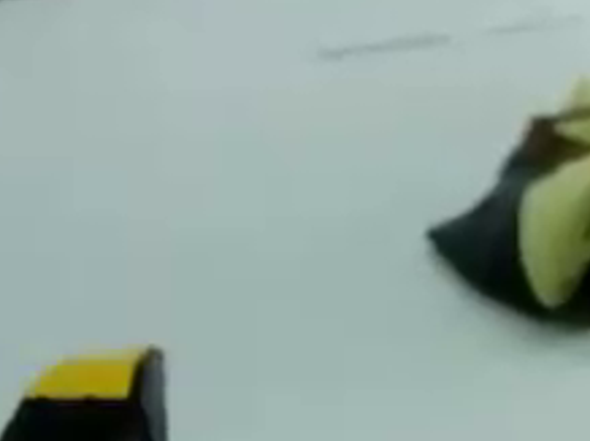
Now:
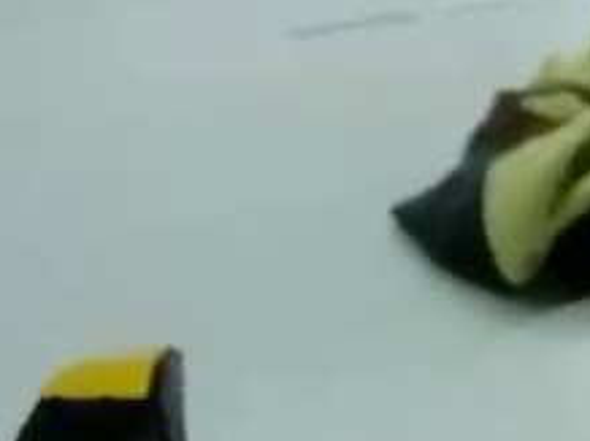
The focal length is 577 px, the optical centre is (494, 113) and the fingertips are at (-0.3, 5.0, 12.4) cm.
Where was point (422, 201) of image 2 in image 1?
[458, 224]
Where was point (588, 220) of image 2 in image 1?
out of view
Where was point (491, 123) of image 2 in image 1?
[525, 147]
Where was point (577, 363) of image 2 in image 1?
out of view
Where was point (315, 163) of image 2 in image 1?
[348, 185]
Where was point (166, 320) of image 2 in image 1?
[177, 330]
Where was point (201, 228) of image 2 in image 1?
[229, 246]
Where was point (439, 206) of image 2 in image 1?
[475, 230]
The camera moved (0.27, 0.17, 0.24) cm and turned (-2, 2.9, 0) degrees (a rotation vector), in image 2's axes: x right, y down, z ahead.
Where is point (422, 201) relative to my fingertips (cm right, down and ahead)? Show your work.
In image 1: (458, 224)
Lens distortion: small
Without the rotation = (458, 224) rotated by (2, -2.9, 0) degrees = (429, 204)
Parallax in x = 429 - 422 = 7 px, too small to triangulate
Depth by eye: about 29.0 cm
Right of the camera = (x - centre x) * depth / focal length = (422 - 494) * 29.0 / 577 = -3.6 cm
Down from the camera = (y - centre y) * depth / focal length = (201 - 113) * 29.0 / 577 = 4.4 cm
Offset = (right, down, depth) - fingertips = (-3.6, 4.4, 29.0) - (-0.3, 5.0, 12.4) = (-3.3, -0.6, 16.6) cm
If I closed now, would that point be between the fingertips? no
